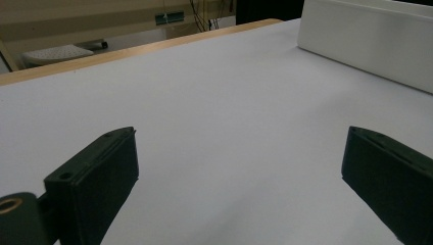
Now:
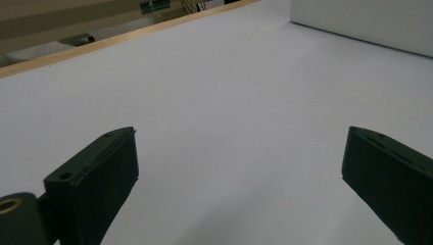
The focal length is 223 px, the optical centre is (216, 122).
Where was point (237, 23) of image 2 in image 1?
[247, 45]
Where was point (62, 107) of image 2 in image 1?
[82, 111]
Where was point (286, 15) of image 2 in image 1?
[294, 41]
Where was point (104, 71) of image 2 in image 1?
[121, 81]
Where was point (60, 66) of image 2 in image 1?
[81, 73]
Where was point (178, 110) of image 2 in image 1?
[187, 123]
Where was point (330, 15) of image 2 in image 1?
[335, 45]
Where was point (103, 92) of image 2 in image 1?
[120, 100]
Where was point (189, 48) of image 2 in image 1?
[201, 65]
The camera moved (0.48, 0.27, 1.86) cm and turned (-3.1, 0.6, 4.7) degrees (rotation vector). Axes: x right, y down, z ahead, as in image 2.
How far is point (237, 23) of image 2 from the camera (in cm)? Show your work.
In image 1: (247, 45)
Lens distortion: small
With the camera's turn undone = (247, 45) rotated by (3.1, -0.6, -4.7) degrees = (238, 29)
Parallax in y = 29 - 23 = 6 px, too small to triangulate
Depth by eye ≈ 42.1 cm
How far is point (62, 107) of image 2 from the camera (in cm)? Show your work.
In image 1: (82, 111)
Lens distortion: small
With the camera's turn undone = (82, 111) rotated by (3.1, -0.6, -4.7) degrees = (77, 110)
Parallax in x = 77 - 62 = 15 px
Pixels from centre = 77 - 216 = -139 px
Depth = (focal length × move right - pixels from centre × move ahead) / parallax = (223 × 0.48 - (-139) × 1.86) / 15 = (107.04 - (-258.54)) / 15 = 365.58 / 15 = 24.4 cm
